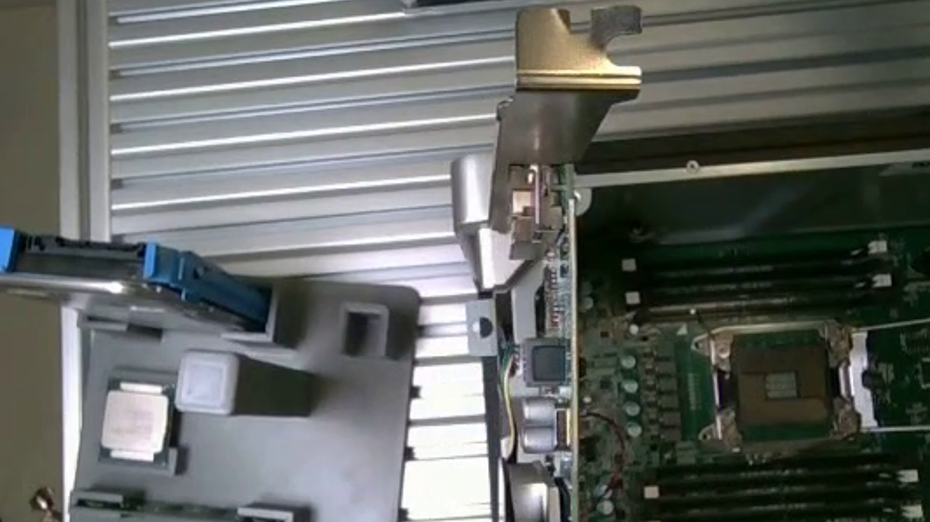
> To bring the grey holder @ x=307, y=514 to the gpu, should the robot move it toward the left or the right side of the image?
right
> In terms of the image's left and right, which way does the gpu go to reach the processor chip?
left
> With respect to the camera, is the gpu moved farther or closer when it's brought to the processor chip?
farther
